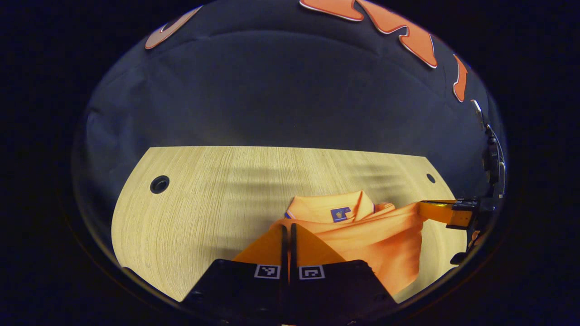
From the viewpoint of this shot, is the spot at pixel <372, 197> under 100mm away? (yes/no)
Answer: No.
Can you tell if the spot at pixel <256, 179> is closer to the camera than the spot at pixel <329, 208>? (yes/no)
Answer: No.
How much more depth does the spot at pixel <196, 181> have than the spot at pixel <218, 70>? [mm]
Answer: About 76mm.
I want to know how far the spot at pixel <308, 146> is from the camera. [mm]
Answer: About 378mm.
